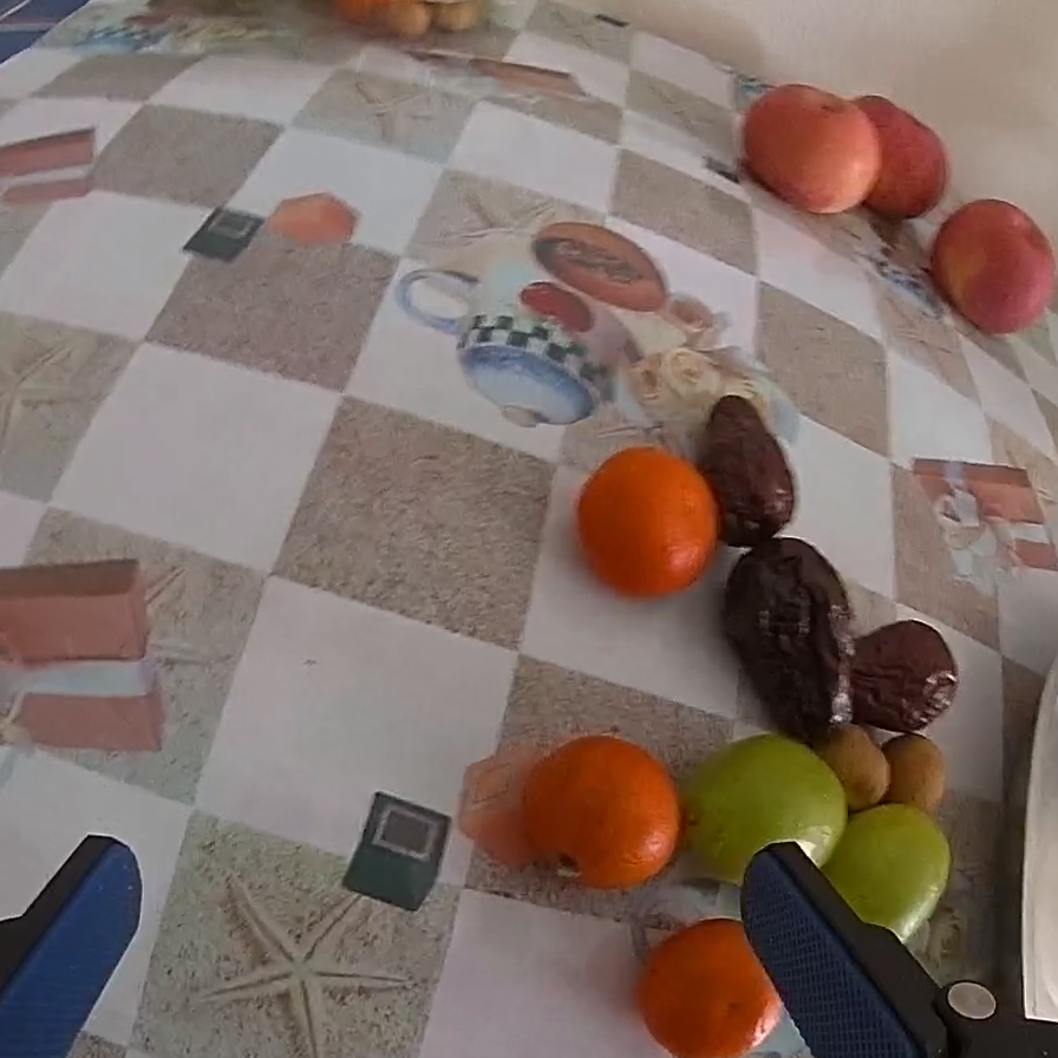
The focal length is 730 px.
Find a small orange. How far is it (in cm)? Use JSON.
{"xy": [648, 509], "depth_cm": 17.3}
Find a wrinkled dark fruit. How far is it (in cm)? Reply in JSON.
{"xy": [787, 600], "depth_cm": 17.2}
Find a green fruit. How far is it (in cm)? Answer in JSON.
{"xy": [761, 791], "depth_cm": 15.0}
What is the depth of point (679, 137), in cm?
29.1
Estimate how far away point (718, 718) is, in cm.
19.1
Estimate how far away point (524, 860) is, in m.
0.169
